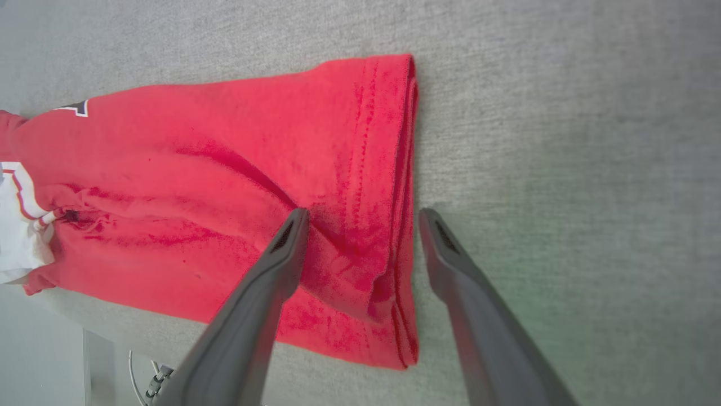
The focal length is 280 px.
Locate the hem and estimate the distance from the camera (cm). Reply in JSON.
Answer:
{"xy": [364, 213], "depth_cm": 11.1}

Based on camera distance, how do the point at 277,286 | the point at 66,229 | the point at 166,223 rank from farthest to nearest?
the point at 66,229 → the point at 166,223 → the point at 277,286

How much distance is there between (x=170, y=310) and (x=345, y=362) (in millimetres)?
133

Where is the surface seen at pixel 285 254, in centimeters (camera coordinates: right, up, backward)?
(-2.2, -1.7, -8.4)

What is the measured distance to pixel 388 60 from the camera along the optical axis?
0.340 feet

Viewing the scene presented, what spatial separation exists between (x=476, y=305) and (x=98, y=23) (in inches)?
12.95

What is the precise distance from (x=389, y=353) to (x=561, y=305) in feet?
0.228

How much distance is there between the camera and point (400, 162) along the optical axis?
0.353 ft

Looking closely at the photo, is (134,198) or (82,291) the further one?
(82,291)

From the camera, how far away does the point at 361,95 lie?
10.8 centimetres

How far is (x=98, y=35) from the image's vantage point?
20.9 centimetres

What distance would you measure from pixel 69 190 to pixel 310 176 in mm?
224

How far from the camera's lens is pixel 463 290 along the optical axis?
0.239 feet

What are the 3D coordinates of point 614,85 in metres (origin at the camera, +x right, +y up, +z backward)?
(0.086, 0.038, -0.088)

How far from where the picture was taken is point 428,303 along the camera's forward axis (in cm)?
11.6

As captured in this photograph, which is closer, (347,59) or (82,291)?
(347,59)

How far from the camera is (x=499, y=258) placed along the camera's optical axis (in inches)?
4.11

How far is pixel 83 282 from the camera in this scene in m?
0.231
